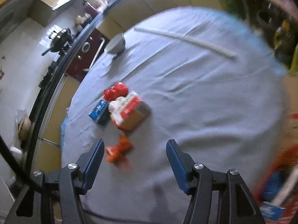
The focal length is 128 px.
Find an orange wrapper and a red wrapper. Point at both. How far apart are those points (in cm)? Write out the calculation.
Orange wrapper: at (119, 149), depth ~ 27.5 cm
Red wrapper: at (115, 90), depth ~ 35.6 cm
Offset in the image plane ~ 14.1 cm
Depth offset = 35.6 - 27.5 = 8.1 cm
Distance = sqrt(offset in the image plane**2 + depth offset**2) = sqrt(14.1**2 + 8.1**2) = 16.3 cm
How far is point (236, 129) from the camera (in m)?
0.149
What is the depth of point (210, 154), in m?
0.164
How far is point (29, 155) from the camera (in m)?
0.439
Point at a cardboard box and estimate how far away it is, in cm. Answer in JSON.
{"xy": [134, 114], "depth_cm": 27.4}
